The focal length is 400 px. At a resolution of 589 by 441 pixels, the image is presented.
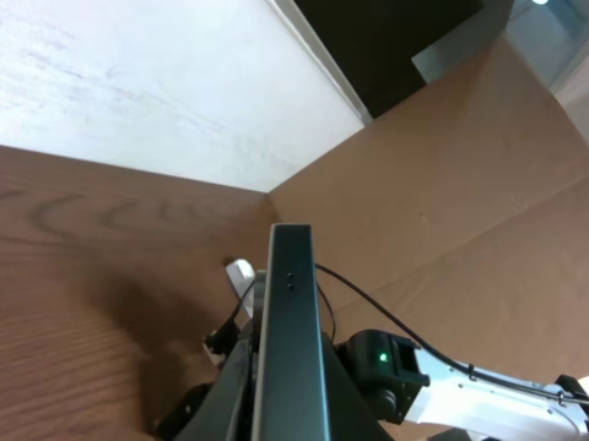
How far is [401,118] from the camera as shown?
1.097 metres

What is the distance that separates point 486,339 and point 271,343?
1.075 metres

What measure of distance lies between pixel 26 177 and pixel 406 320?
3.027 ft

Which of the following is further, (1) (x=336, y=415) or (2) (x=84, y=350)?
(2) (x=84, y=350)

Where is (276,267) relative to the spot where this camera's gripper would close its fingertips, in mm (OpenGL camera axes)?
(-4, 22, -3)

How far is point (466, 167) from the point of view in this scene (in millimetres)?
1027

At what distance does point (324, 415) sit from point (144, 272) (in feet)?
1.881

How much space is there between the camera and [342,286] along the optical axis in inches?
44.52

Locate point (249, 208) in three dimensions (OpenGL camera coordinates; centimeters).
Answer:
(-12.0, 3.1, -106.9)

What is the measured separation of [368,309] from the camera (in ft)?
3.619

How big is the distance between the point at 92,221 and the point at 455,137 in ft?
2.888

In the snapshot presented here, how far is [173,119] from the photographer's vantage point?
0.633 m

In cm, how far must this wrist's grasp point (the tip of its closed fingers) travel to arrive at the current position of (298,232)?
3.4

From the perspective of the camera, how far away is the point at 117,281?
53.5cm

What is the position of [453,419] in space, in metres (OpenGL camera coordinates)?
(0.148, -0.186, -0.369)

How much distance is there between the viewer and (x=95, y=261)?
52.1 cm

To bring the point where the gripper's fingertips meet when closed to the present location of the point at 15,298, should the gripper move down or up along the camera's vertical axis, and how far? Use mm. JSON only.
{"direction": "down", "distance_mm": 46}

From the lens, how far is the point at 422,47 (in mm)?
940

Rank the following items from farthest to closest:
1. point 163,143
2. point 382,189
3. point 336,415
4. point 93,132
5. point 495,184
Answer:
point 382,189, point 495,184, point 163,143, point 93,132, point 336,415

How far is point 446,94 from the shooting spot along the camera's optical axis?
1051 mm

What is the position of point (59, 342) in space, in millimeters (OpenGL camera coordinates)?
(-250, -130, -421)

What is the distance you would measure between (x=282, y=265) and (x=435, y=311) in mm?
1046

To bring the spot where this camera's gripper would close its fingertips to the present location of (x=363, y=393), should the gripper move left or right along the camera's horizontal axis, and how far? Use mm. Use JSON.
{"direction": "right", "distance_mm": 62}

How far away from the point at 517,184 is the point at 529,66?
0.955 feet

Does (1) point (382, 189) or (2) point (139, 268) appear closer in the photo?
(2) point (139, 268)

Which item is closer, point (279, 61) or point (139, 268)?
point (139, 268)

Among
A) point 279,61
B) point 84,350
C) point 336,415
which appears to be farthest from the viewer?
point 279,61
